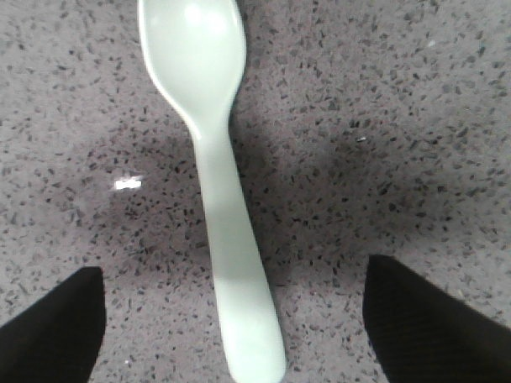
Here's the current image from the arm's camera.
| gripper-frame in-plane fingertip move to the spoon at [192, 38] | left: 1.2 cm / up: 6.7 cm |
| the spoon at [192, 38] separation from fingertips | 7.6 cm |
